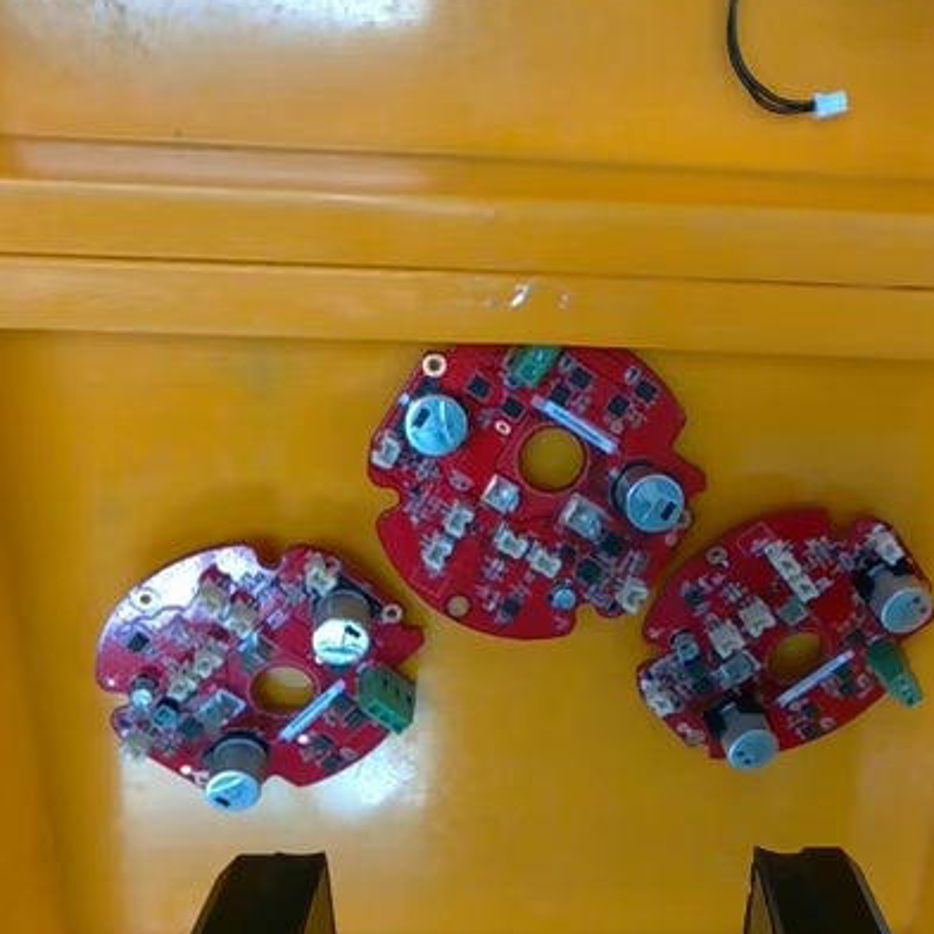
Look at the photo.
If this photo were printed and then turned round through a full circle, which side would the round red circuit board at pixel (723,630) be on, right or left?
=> right
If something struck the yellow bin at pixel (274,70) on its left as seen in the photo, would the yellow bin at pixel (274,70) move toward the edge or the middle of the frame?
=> the middle
